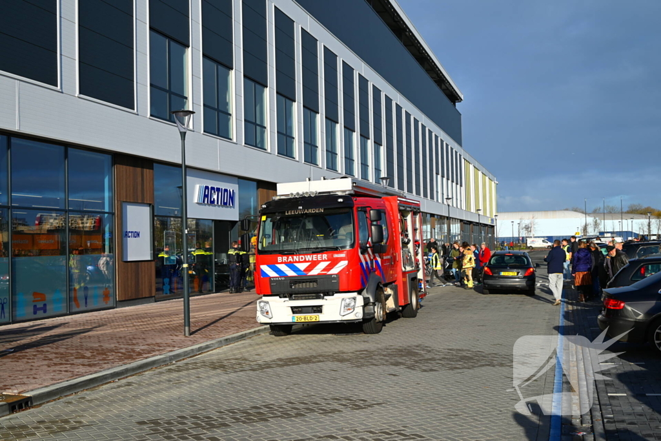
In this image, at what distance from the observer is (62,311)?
632 inches

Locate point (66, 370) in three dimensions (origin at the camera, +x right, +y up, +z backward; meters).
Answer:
(-3.74, -2.13, -8.92)

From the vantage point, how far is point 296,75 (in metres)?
29.4

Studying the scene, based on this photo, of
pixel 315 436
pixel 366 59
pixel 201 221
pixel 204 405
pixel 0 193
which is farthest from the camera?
pixel 366 59

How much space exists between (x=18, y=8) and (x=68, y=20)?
5.15 ft

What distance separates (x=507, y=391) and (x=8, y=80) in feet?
41.7

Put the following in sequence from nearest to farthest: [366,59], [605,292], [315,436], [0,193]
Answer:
[315,436]
[605,292]
[0,193]
[366,59]

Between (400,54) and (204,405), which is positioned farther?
(400,54)

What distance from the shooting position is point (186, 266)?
1234 cm

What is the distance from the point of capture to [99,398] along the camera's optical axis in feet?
25.3

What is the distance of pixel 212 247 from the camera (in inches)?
910

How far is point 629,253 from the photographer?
20109 mm

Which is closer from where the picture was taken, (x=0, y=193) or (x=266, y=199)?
(x=0, y=193)

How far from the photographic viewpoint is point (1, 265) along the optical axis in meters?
14.2

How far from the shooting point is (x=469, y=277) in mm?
25500

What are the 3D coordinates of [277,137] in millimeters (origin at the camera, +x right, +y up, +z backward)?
(-2291, 3626, -27422)

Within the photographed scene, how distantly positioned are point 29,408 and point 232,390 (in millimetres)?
2331

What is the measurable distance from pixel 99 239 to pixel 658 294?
13.9 meters

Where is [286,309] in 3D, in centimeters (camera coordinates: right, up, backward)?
(-85, -172, -1215)

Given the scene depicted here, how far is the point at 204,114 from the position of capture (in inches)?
870

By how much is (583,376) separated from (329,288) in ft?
16.5

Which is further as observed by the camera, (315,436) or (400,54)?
(400,54)

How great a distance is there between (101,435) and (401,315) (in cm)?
1091
